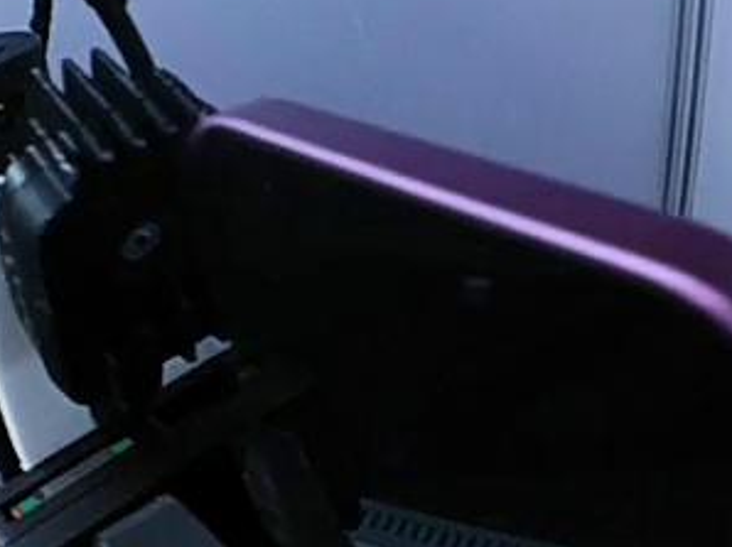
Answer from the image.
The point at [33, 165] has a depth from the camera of 11 cm.
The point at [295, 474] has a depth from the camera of 15 cm.
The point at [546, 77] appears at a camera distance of 77 cm.
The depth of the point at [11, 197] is 11 cm.
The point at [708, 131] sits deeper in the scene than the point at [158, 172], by 71 cm.
